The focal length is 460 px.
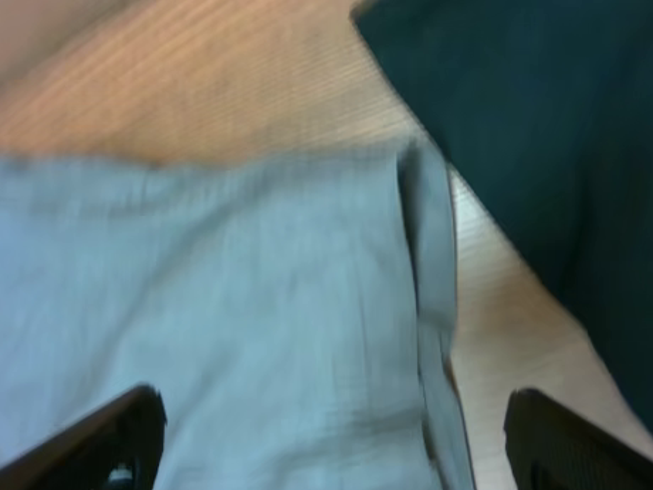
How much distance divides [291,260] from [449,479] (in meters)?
0.142

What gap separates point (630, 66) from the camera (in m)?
0.189

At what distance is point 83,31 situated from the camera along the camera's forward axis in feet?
1.025

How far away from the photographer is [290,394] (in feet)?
0.873

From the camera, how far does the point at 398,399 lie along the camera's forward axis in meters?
0.244

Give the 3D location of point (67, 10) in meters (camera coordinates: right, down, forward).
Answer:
(-0.168, -0.153, 0.299)

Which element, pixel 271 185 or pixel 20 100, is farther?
pixel 20 100

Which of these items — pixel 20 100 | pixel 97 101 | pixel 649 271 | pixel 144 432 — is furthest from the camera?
pixel 20 100

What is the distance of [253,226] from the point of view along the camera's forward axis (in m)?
0.271

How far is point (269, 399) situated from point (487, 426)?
0.400ft

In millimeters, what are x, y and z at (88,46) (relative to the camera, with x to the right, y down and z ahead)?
(-161, -134, 311)

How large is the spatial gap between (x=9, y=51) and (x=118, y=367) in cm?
22.9

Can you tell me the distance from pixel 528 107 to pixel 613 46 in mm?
41

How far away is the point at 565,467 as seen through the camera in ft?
0.234

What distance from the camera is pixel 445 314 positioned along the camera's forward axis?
234 mm

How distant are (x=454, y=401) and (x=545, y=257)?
85 mm

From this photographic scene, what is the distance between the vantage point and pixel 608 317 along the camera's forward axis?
201 millimetres

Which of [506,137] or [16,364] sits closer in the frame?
[506,137]

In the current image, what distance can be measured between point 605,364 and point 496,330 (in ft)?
0.162

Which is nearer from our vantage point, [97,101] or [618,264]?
[618,264]

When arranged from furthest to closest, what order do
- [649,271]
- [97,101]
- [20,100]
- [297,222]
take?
[20,100], [97,101], [297,222], [649,271]

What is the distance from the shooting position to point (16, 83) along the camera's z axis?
33.6cm

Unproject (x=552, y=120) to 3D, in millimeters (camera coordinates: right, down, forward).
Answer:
(100, -55, 200)
